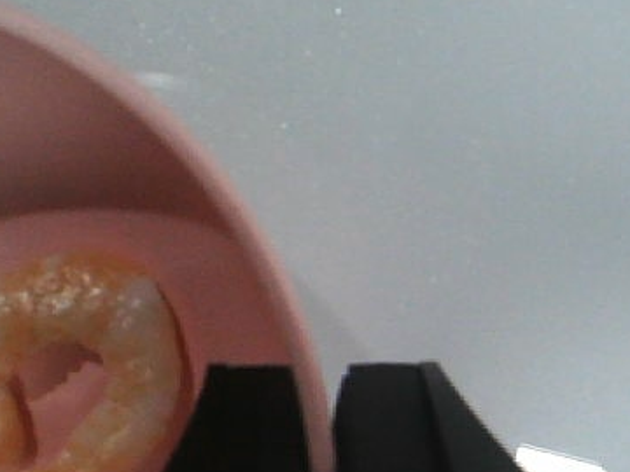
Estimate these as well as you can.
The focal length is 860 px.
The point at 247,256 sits 160 millimeters from the camera.
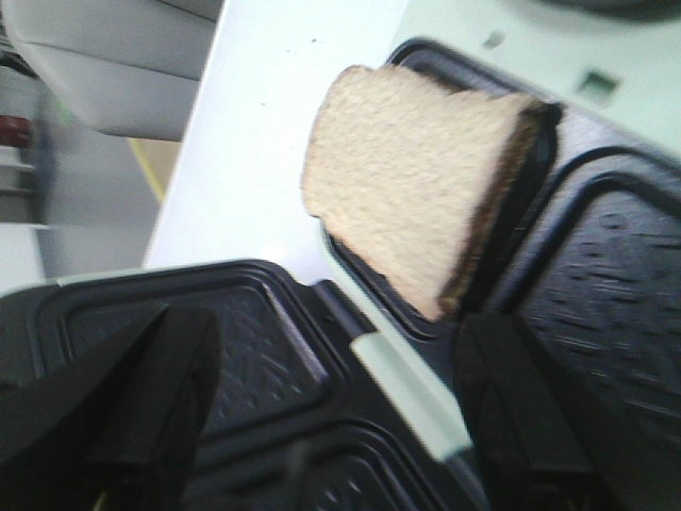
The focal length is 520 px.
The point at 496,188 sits 229 millimeters from the camera.
